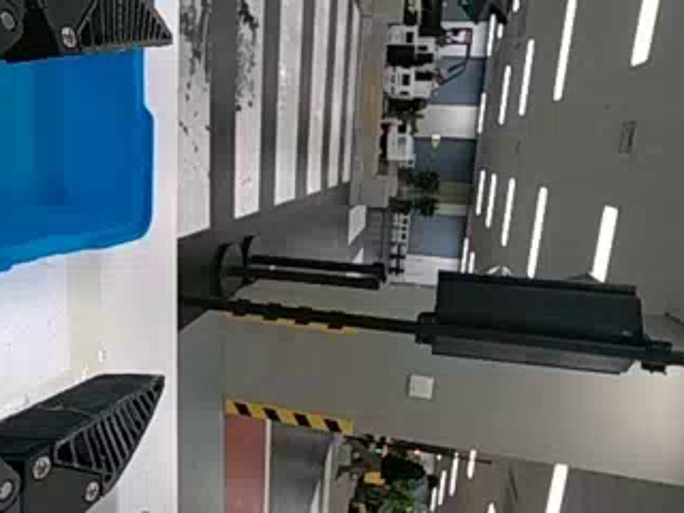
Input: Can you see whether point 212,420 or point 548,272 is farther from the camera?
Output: Point 548,272
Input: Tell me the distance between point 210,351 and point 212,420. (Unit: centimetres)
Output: 45 centimeters
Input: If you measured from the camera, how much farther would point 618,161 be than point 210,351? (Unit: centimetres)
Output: 146 centimeters
